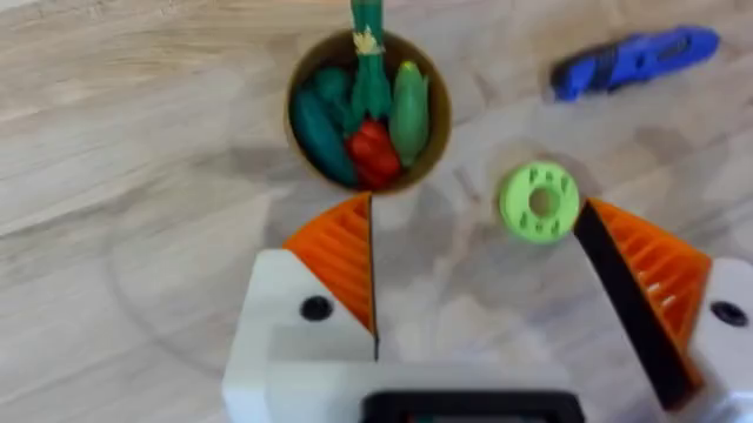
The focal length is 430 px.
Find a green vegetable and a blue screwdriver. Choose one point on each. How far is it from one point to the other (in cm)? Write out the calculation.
Green vegetable: at (367, 112), depth ≈ 39.3 cm
Blue screwdriver: at (637, 59), depth ≈ 49.9 cm
Difference in the image plane ≈ 32.4 cm
Depth difference = 49.9 − 39.3 = 10.6 cm
Distance = √(difference in the image plane² + depth difference²) = √(32.4² + 10.6²) = 34.1 cm
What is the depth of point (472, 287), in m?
0.47
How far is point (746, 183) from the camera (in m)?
0.56
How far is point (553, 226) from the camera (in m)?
0.48
